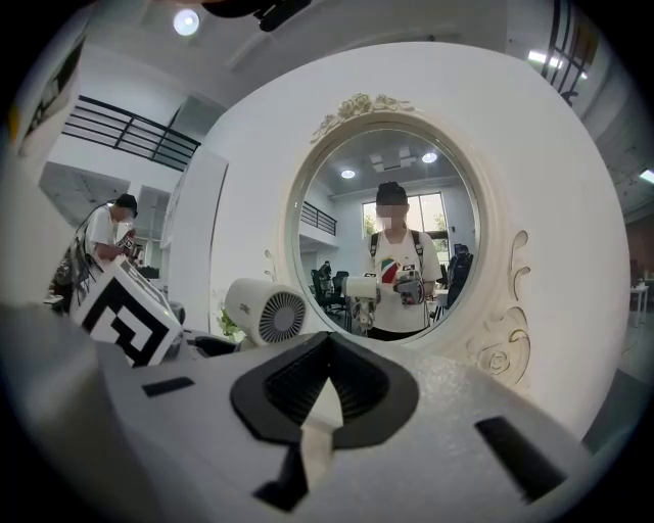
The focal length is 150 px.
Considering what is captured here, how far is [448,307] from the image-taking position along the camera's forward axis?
24.0cm

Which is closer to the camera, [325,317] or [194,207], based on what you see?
[325,317]

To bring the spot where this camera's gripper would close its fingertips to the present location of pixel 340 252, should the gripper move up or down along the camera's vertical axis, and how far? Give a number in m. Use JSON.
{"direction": "up", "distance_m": 0.065}

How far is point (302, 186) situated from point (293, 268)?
24.8 centimetres

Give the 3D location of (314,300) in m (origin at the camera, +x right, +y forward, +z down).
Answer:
(-0.038, 0.392, 0.113)

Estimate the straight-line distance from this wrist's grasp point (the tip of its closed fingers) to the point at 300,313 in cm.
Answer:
5.7

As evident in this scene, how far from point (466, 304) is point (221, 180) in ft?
4.42

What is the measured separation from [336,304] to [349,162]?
383 mm

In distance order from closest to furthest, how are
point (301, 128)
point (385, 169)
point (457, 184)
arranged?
1. point (457, 184)
2. point (385, 169)
3. point (301, 128)

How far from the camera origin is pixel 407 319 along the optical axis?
281 mm

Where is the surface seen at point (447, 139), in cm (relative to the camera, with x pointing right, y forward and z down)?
(25.7, 23.4, -25.8)

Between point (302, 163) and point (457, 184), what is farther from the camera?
point (302, 163)

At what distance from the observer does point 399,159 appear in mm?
324

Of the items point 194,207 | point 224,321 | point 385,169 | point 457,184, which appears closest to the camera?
point 457,184

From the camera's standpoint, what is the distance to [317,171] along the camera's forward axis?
1.436 feet

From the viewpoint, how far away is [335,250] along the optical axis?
0.38m

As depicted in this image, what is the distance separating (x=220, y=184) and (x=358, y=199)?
3.391 ft

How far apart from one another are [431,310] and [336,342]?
0.26 m

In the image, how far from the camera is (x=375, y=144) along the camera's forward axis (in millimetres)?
354

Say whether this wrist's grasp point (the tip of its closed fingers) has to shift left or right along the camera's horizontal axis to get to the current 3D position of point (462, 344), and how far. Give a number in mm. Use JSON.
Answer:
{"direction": "right", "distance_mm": 238}

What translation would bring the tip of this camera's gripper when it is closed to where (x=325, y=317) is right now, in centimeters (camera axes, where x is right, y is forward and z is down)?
(-0.1, 26.5, 9.7)

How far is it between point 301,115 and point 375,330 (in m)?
0.83

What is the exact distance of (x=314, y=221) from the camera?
16.72 inches

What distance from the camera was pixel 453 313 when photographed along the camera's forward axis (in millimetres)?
228

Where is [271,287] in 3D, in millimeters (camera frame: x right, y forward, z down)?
(-54, 138, 28)

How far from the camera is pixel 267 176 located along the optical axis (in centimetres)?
56.8

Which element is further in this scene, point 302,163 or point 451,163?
point 302,163
